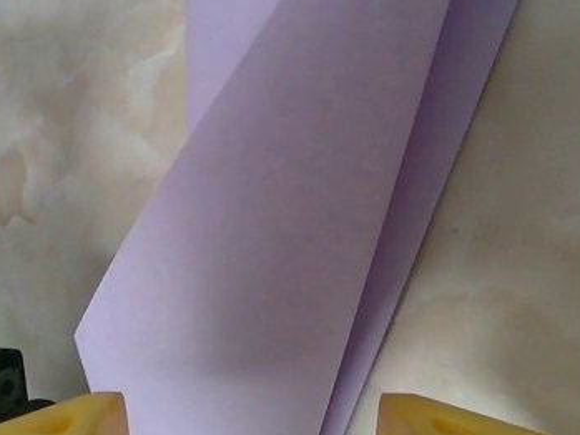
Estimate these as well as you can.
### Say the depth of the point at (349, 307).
11.2 centimeters

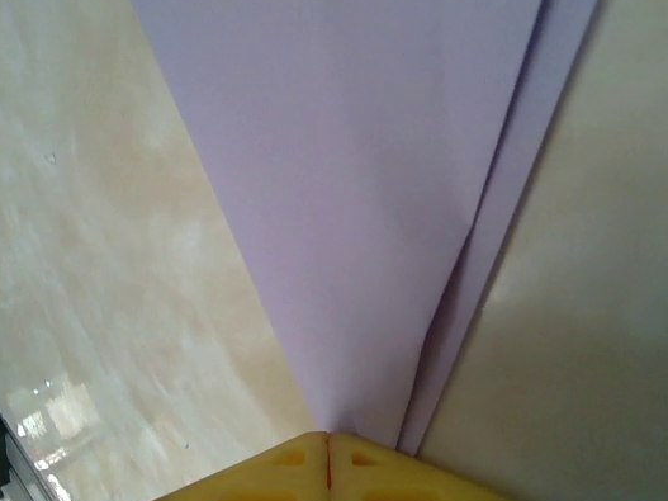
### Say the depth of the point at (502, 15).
5.8 centimeters

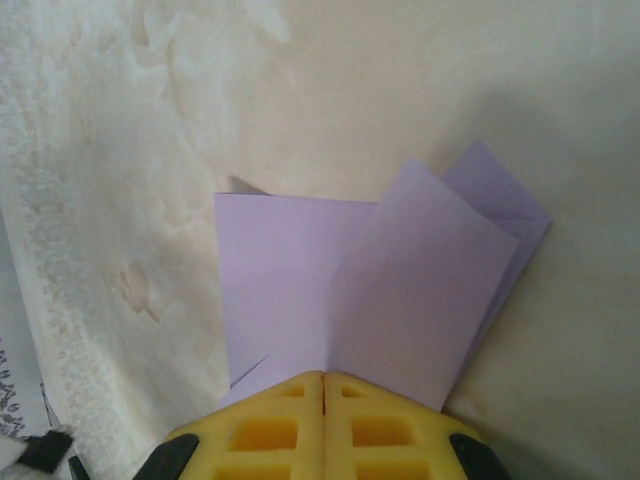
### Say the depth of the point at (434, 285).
6.9 centimeters

